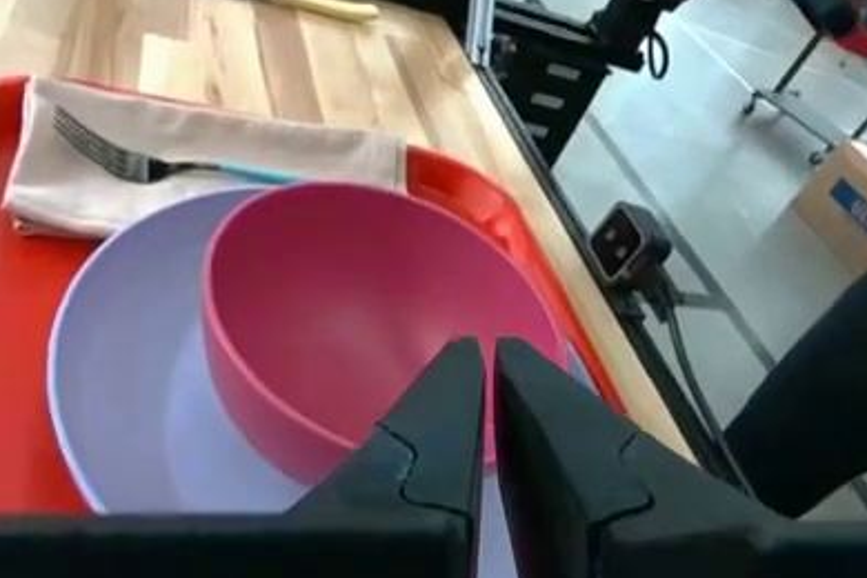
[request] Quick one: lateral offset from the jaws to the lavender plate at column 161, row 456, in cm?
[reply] 11.7 cm left.
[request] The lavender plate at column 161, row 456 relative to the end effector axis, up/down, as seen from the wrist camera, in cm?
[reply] 11.9 cm down.
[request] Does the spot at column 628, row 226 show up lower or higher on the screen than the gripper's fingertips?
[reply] Higher.
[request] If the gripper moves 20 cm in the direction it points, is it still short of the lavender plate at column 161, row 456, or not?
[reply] No.
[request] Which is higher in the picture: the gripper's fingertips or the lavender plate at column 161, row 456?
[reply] The gripper's fingertips.
